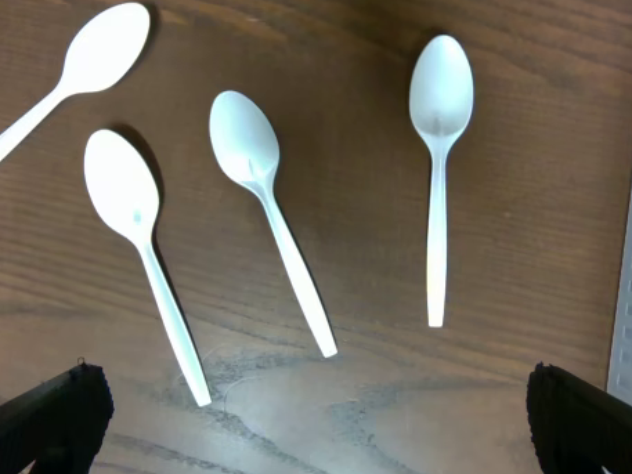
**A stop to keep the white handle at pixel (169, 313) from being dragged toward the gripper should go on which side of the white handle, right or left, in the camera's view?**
Right.

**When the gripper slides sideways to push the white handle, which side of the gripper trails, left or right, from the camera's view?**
Right.

